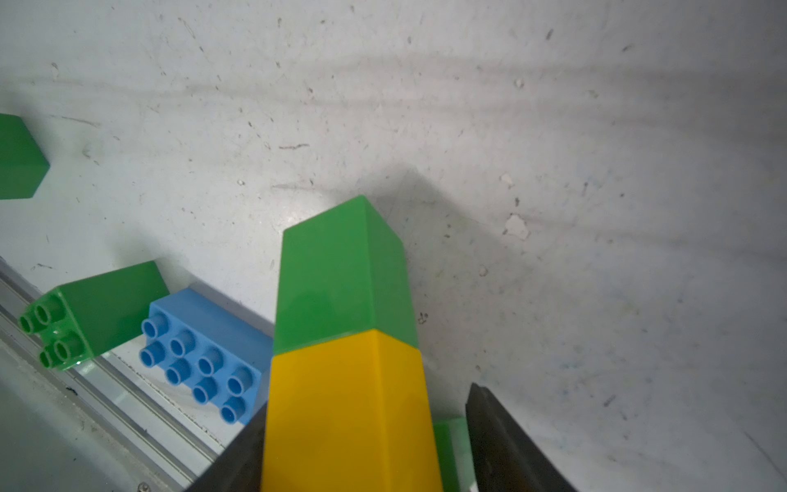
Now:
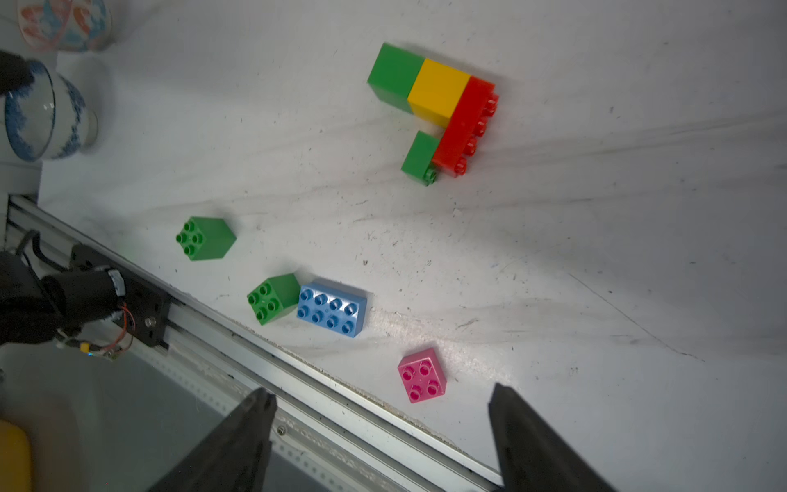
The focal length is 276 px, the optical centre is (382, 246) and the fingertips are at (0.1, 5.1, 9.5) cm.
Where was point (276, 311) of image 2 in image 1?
[76, 358]
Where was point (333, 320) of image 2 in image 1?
[206, 389]
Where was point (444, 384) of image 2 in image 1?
out of view
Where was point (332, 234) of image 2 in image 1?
[226, 204]
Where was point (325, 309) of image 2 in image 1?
[193, 363]
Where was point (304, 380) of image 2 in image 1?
[181, 432]
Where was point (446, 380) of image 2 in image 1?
out of view
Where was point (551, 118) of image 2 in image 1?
out of view
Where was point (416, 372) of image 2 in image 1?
out of view
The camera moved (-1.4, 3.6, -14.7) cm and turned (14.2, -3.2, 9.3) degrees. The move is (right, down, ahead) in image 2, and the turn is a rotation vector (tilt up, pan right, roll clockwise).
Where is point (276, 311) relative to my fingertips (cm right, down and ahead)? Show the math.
In image 1: (76, 358)
Lens distortion: small
With the camera's turn undone = (76, 358) rotated by (-14.2, 3.2, -9.3) degrees = (91, 494)
Parallax in x = 91 − 276 = -185 px
Pixels from centre = 91 − 382 = -291 px
Depth = (focal length × move right − pixels from centre × move ahead) ÷ parallax = (276 × (-1.4) − (-291) × (-14.7)) ÷ (-185) = (-386.4 − 4277.7) ÷ (-185) = -4664.1 ÷ (-185) = 25.2 cm
Right of the camera ≈ -9.7 cm
Down from the camera ≈ 5.5 cm
From the fingertips = (right, down, depth) − fingertips = (-9.7, 5.5, 25.2) − (0.1, 5.1, 9.5) = (-9.8, 0.4, 15.7) cm
Between the fingers? no
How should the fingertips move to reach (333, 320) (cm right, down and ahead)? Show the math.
In image 1: (206, 389)
Lens distortion: small
With the camera's turn undone = (206, 389) rotated by (-14.2, 3.2, -9.3) degrees = (230, 516)
Parallax in y = 516 − 320 = 196 px
Pixels from centre = 516 − 246 = 270 px
Depth = (focal length × move down − pixels from centre × move ahead) ÷ parallax = (276 × 3.6 − 270 × (-14.7)) ÷ 196 = (993.6 − (-3969)) ÷ 196 = 4962.6 ÷ 196 = 25.3 cm
Right of the camera ≈ -4.5 cm
Down from the camera ≈ 6.4 cm
From the fingertips = (right, down, depth) − fingertips = (-4.5, 6.4, 25.3) − (0.1, 5.1, 9.5) = (-4.6, 1.3, 15.8) cm
Between the fingers? no
